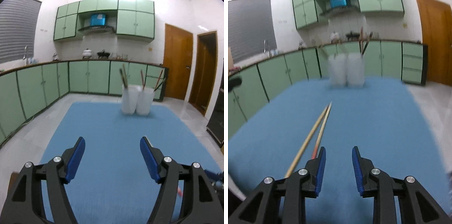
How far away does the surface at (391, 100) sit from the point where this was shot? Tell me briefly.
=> Roughly 32.8 cm from the viewpoint.
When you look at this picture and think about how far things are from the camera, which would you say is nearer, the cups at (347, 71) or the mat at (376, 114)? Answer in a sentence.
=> The mat is nearer the lens.
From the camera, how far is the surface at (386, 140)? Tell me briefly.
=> Maybe 20.1 cm.
